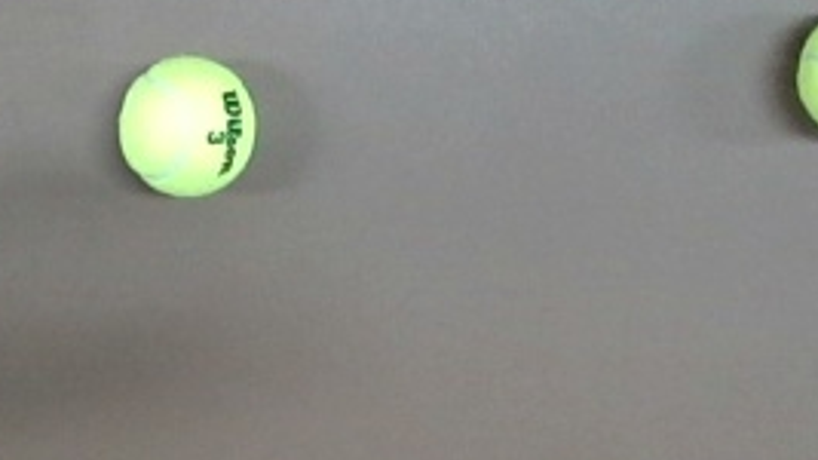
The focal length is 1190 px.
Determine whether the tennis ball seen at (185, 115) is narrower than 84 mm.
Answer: Yes.
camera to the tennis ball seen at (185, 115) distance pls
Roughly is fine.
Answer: 557 mm.
